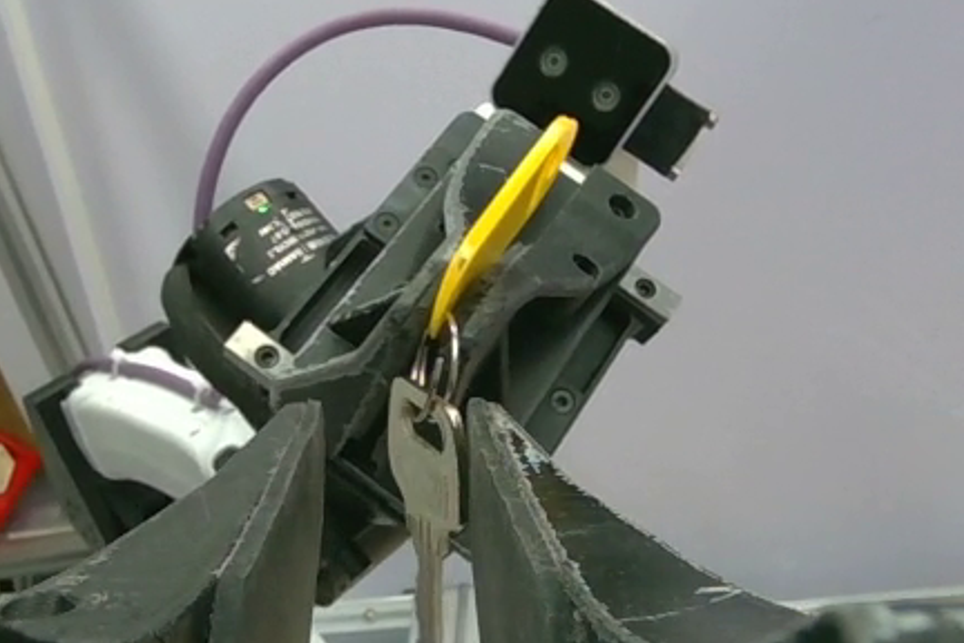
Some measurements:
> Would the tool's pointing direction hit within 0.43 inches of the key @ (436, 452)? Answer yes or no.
No
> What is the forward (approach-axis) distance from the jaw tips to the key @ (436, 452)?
About 20 millimeters
